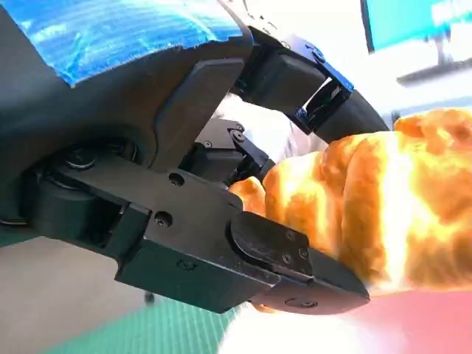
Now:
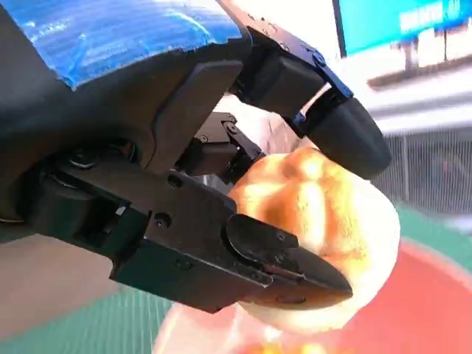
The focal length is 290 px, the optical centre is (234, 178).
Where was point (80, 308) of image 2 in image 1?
[118, 318]
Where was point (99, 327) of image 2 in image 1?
[138, 338]
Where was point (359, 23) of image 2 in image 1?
[388, 17]
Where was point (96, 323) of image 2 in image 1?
[135, 333]
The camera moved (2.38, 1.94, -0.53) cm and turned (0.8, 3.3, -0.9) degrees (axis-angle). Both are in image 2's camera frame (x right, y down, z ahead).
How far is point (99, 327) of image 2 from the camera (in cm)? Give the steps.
Same point in image 1: (138, 338)
Lens distortion: small
Corrected for the turn = (138, 338) rotated by (-0.8, -3.3, 0.9) degrees = (116, 345)
Disparity in y = 345 - 327 = 18 px
Pixels from centre = 345 - 178 = 167 px
Depth = (focal length * move down - pixels from centre * move ahead) / disparity = (290 * 1.94 - 167 * (-0.53)) / 18 = (562.6 - (-88.51)) / 18 = 651.11 / 18 = 36.2 cm
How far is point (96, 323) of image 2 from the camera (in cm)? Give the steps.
Same point in image 1: (135, 333)
Lens distortion: small
Corrected for the turn = (135, 333) rotated by (-0.8, -3.3, 0.9) degrees = (113, 340)
Disparity in x = 113 - 96 = 17 px
Pixels from centre = 113 - 234 = -121 px
Depth = (focal length * move right - pixels from centre * move ahead) / disparity = (290 * 2.38 - (-121) * (-0.53)) / 17 = (690.2 - 64.13) / 17 = 626.07 / 17 = 36.8 cm
